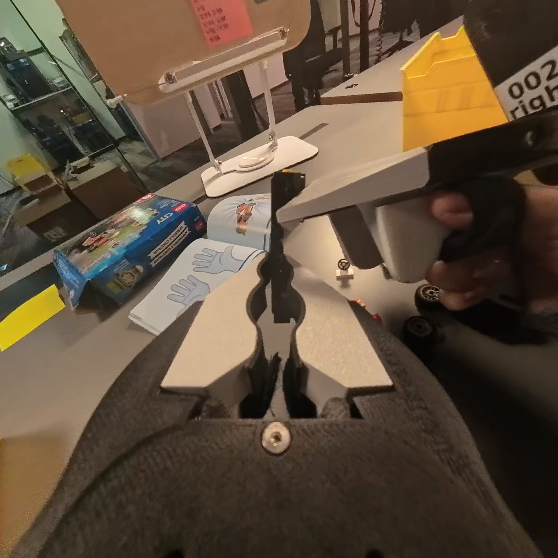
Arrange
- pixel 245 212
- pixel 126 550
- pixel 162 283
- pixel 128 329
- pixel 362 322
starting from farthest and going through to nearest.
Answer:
pixel 245 212, pixel 162 283, pixel 128 329, pixel 362 322, pixel 126 550

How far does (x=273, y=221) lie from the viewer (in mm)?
122

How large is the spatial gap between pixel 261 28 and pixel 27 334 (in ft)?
1.79

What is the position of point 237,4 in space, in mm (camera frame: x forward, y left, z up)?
(343, 60, 402)

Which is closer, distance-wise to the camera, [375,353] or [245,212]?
[375,353]

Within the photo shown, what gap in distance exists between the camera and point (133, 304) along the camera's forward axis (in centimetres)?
27.9

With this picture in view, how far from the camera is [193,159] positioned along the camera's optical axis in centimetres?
307.2

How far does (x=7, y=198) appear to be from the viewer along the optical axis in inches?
187.69

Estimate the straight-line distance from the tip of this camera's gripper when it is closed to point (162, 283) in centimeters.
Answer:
18.4

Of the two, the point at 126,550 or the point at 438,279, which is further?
the point at 438,279

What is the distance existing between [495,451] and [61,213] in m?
3.15

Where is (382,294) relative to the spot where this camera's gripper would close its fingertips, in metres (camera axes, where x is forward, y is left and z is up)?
(0.050, -0.089, -0.029)

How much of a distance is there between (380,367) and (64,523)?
75 mm

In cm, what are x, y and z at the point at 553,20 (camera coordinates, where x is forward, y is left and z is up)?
(10.8, -12.6, 11.9)

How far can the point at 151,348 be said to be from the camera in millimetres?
75

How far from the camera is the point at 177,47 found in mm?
331

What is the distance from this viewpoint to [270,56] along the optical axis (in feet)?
1.24

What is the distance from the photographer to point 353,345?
76 mm

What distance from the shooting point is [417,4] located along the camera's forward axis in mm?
2773

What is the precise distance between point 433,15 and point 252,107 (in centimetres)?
238.4

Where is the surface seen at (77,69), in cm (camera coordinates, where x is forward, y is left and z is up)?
(418.1, 360.0, 375.0)

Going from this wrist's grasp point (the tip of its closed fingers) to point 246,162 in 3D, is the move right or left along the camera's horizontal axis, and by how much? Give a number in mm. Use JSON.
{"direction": "left", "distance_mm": 66}

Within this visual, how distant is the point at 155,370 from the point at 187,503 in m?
0.04

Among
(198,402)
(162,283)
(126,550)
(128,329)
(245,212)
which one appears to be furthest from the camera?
(245,212)

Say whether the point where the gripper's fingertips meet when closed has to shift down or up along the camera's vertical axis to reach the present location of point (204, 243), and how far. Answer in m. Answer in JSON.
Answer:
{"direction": "up", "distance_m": 0.031}

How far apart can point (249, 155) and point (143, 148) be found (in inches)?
199.81
